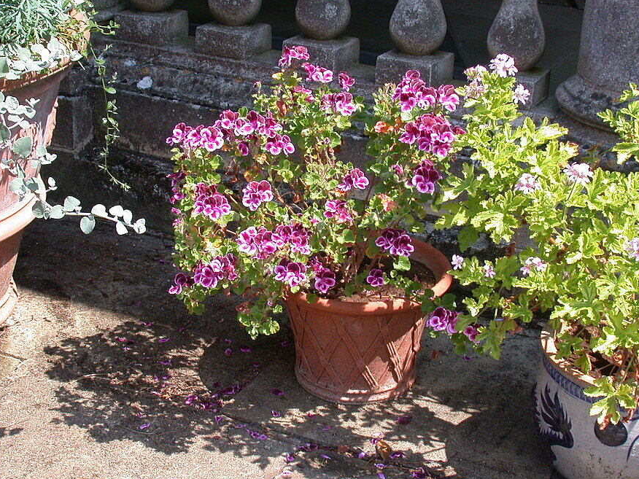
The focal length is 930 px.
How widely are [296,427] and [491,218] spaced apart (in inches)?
35.3

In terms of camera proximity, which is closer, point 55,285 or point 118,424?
point 118,424

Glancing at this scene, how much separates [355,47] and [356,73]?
0.38ft

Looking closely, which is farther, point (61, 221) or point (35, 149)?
point (61, 221)

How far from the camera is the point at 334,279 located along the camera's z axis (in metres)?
2.76

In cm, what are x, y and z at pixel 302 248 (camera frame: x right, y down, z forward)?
(-5, 2, 259)

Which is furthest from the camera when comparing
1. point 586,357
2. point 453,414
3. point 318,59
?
point 318,59

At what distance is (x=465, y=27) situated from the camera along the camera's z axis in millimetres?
5604

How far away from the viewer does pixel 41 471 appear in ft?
8.44

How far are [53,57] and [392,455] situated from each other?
146 cm

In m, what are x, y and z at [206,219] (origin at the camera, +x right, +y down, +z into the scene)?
(-0.33, -0.06, 2.73)

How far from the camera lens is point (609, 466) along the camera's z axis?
2.45 m

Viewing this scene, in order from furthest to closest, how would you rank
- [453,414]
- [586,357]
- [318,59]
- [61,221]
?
1. [61,221]
2. [318,59]
3. [453,414]
4. [586,357]

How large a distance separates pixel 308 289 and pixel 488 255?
0.79 metres

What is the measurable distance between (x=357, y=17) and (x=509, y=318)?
12.1 feet

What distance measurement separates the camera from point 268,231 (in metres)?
2.61

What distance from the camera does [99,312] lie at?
3376 millimetres

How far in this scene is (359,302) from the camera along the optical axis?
275 centimetres

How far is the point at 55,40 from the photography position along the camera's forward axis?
2.55m

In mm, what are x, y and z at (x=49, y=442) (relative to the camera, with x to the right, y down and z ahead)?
(-778, 585, 2685)

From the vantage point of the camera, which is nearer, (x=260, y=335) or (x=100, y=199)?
(x=260, y=335)

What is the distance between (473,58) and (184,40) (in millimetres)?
1744

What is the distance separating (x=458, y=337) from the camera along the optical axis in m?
2.66
